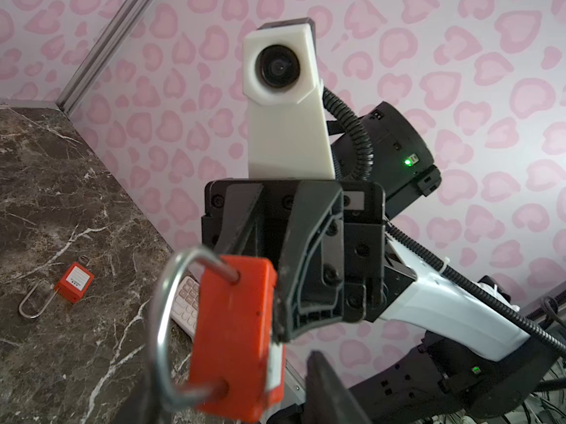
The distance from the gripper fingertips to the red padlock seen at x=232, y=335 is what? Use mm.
12
